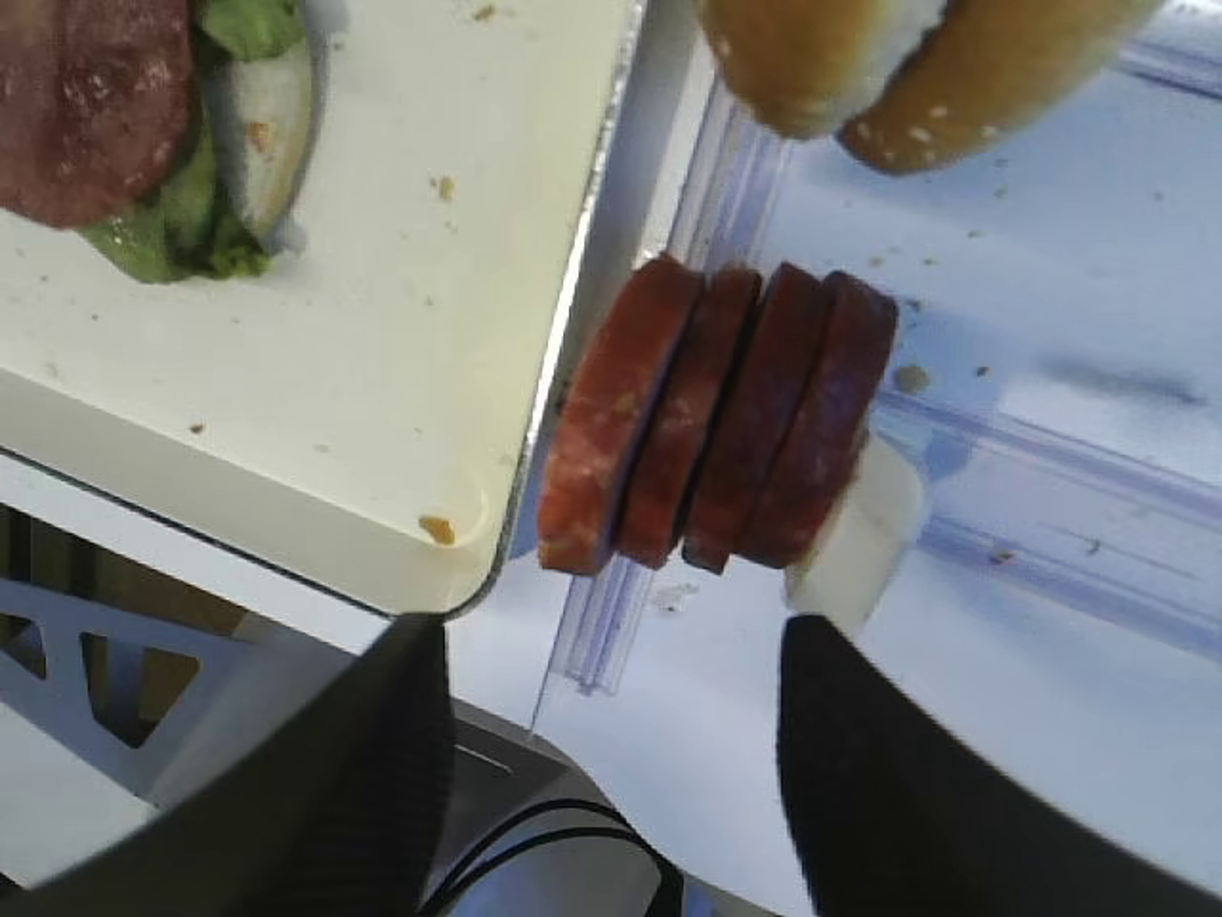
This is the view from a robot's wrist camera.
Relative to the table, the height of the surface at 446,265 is 0.0 cm.
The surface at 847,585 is 5.5 cm above the table.
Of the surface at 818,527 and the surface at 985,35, the surface at 985,35 is higher.
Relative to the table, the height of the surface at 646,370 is 6.7 cm.
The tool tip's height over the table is 11.7 cm.
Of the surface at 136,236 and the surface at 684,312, the surface at 136,236 is lower.
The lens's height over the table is 21.4 cm.
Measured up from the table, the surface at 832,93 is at 8.9 cm.
